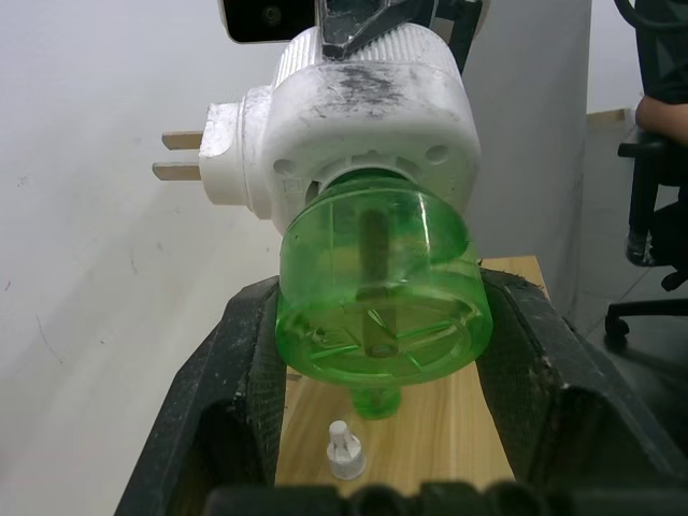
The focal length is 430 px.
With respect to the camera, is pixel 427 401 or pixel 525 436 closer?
pixel 525 436

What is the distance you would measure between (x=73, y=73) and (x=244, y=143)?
27.4 cm

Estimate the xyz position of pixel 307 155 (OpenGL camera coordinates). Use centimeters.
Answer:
(-0.8, 2.1, -9.0)

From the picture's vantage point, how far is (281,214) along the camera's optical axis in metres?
0.104

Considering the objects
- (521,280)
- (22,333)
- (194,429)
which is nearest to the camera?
(194,429)

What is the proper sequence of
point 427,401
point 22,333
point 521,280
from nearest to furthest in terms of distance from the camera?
1. point 521,280
2. point 22,333
3. point 427,401

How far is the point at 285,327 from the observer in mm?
76

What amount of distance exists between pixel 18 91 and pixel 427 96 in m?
0.286

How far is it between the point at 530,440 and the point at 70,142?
332 millimetres

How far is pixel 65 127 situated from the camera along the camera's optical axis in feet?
0.946

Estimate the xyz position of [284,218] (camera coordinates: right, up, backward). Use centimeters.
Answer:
(-1.5, 0.9, -10.5)

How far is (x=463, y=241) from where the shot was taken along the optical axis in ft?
0.268

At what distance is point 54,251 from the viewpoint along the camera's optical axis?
27.4 cm

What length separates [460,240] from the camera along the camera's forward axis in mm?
81

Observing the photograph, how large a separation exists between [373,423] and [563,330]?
12.27 inches

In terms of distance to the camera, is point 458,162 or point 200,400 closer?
point 200,400

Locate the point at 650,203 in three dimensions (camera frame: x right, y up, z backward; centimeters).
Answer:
(63.2, 10.5, -86.0)

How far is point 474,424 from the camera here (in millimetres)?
333

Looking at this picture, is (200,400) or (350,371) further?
(350,371)

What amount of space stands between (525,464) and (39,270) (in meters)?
0.295

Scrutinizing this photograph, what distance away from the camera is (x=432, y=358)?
0.277ft

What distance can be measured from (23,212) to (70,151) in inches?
2.27

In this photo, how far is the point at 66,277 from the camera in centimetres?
28.0
